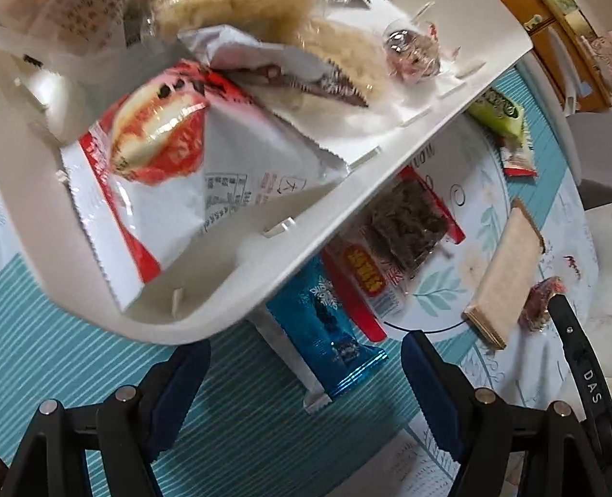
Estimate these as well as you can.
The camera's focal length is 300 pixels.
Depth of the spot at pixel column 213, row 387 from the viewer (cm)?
13.4

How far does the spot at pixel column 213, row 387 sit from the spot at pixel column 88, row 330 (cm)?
7.2

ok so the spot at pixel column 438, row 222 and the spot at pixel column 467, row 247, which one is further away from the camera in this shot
spot at pixel column 467, row 247

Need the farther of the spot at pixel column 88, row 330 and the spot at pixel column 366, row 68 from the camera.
spot at pixel column 366, row 68

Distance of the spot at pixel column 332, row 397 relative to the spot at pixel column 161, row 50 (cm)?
19.0

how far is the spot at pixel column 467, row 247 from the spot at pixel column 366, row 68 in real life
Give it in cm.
14.3

